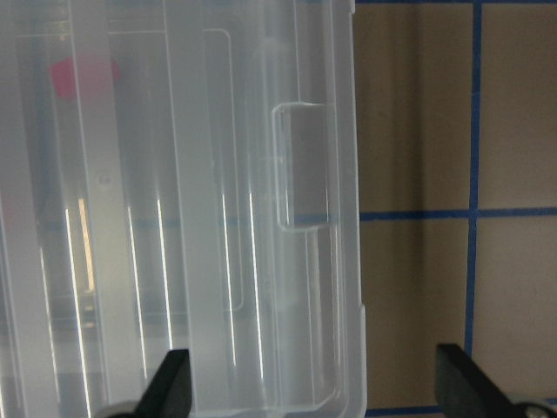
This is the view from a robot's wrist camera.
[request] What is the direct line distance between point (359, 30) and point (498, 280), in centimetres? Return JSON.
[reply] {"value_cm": 33.3}
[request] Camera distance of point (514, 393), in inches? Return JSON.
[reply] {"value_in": 19.6}
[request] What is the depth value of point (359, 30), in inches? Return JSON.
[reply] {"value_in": 17.5}
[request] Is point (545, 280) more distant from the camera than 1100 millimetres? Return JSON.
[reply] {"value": false}
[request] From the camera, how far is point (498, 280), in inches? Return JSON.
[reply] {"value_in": 19.0}
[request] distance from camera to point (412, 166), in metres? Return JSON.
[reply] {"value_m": 0.463}
